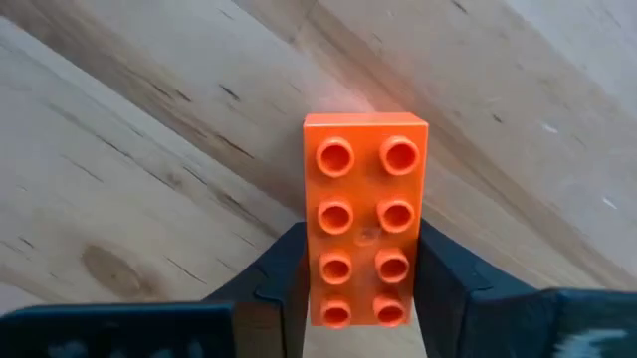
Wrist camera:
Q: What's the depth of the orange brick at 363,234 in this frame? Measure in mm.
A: 88 millimetres
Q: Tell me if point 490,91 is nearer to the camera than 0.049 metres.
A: No
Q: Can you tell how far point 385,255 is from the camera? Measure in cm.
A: 8.7 centimetres
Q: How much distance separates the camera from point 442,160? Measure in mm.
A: 101 millimetres
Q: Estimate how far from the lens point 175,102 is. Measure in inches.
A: 4.0 inches
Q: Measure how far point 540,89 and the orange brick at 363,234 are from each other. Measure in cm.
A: 6.6 centimetres
